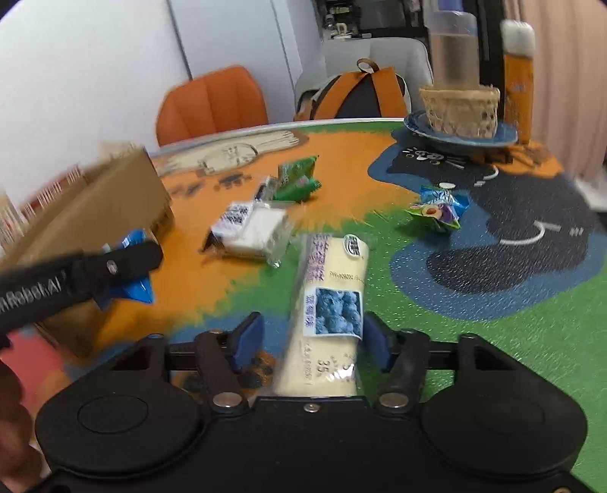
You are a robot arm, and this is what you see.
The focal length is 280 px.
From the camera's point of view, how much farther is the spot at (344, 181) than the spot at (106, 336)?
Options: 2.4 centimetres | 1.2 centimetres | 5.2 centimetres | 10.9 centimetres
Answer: 10.9 centimetres
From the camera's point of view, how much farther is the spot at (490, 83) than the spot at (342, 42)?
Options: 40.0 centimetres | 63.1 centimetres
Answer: 40.0 centimetres
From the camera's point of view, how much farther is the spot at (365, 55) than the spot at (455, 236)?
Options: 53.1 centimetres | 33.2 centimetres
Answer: 53.1 centimetres
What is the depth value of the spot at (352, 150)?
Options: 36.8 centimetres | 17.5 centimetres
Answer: 36.8 centimetres
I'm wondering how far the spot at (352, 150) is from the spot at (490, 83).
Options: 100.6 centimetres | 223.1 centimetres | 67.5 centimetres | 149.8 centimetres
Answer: 149.8 centimetres
